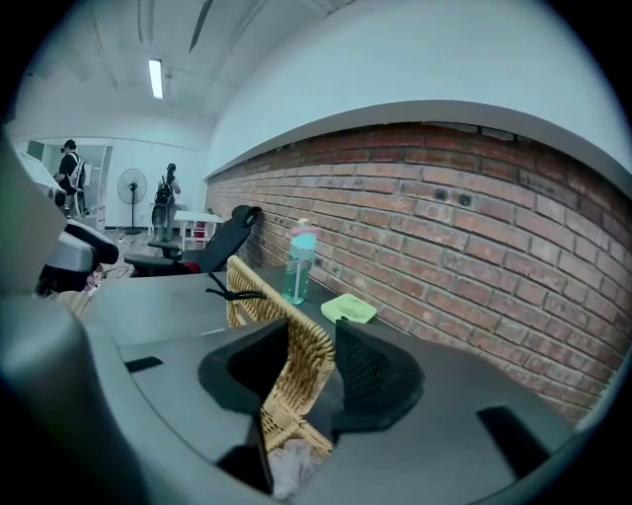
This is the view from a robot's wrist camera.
is the spot at pixel x=212, y=185 further away than 200 cm from cam
yes
Give the depth of the spot at pixel x=389, y=141 relative to the camera. No need to be exact.
44 cm
Of the spot at pixel x=374, y=277 and the spot at pixel x=232, y=120, which is a longer way from the camera?
the spot at pixel x=232, y=120
In the actual world, the spot at pixel x=307, y=206 is how far from the spot at pixel x=327, y=303? No need to be exact.
47 cm
Of the two, the spot at pixel x=404, y=275 and the spot at pixel x=307, y=206, which one is farther back?
the spot at pixel x=307, y=206
